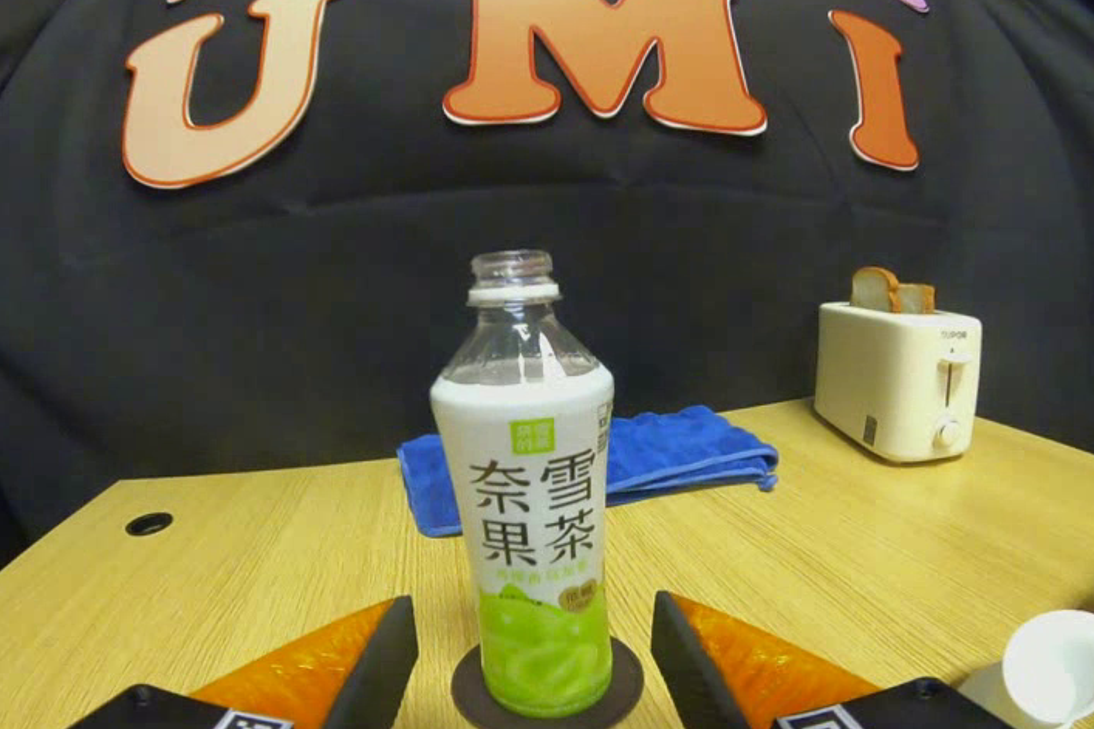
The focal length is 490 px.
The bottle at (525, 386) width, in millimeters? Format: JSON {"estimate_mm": 49}
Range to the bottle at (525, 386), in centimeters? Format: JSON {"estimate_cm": 14.2}
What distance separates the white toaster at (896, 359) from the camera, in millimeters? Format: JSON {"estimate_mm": 392}
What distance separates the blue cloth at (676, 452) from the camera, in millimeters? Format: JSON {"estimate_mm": 465}
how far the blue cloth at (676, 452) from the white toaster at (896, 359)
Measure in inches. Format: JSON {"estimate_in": 10.0}
